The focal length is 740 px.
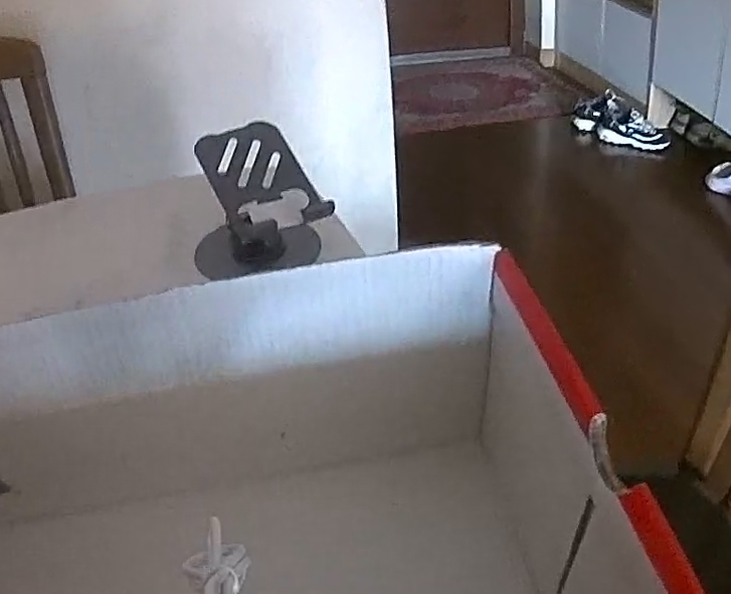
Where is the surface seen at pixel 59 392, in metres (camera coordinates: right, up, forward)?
(-0.122, -0.036, 0.282)

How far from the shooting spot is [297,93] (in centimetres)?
127.1

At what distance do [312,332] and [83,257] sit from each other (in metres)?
0.271

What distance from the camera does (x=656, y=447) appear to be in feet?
4.476

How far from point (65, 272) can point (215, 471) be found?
9.14 inches

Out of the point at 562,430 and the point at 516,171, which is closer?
the point at 562,430

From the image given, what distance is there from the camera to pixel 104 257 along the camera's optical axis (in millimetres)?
498

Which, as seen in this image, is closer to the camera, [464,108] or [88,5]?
[88,5]

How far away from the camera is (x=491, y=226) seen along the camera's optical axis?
6.501ft

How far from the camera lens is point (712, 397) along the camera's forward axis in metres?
0.705

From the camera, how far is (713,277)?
1.812m

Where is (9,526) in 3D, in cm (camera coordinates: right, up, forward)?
(-16.6, -10.5, 31.1)

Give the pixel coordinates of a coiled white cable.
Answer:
(217, 589)

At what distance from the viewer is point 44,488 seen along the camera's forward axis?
0.305m

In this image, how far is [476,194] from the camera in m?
2.116

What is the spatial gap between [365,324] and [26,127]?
1.004m

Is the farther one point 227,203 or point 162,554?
point 227,203

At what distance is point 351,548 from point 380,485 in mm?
36
